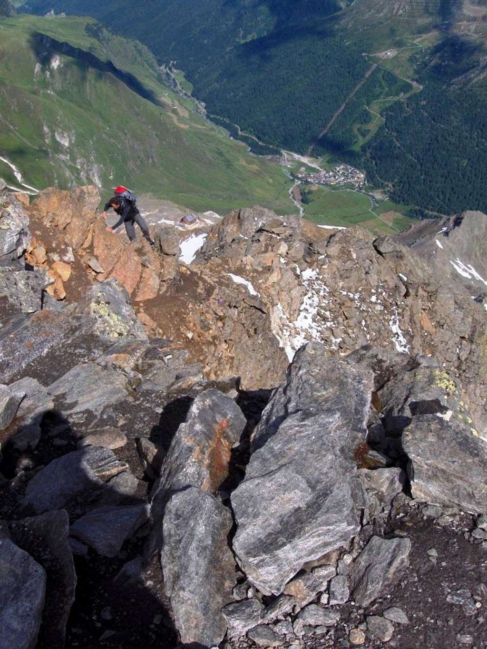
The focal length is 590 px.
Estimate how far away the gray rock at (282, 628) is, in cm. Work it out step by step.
Edge pixels: (274, 627), (292, 627)
Real size ~ 31.7 cm
Size in pixels = 292 - 274 = 18 px
Depth = focal length * real size / size in pixels = 590 * 31.7 / 18 = 1039.1 cm
